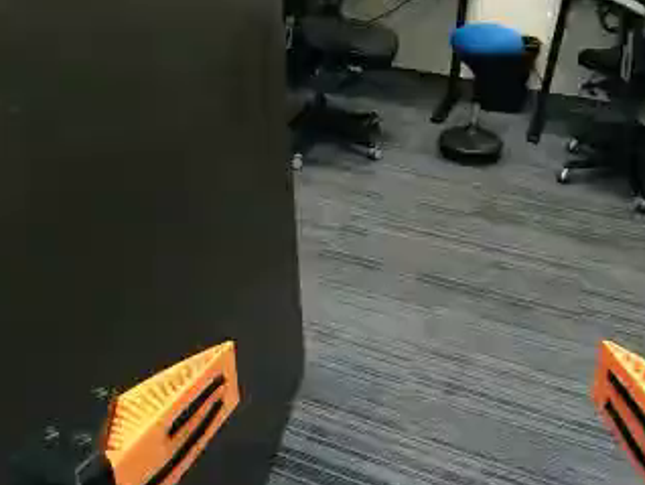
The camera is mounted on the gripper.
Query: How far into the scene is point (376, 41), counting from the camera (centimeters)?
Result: Approximately 208.0 centimeters
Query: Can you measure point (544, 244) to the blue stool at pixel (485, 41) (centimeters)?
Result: Approximately 89.3 centimeters
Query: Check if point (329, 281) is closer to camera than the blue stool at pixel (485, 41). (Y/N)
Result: Y
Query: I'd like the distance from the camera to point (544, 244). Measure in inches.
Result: Approximately 68.9 inches
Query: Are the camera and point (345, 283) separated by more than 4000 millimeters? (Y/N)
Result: N
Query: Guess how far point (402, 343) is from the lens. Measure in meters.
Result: Approximately 1.391 meters
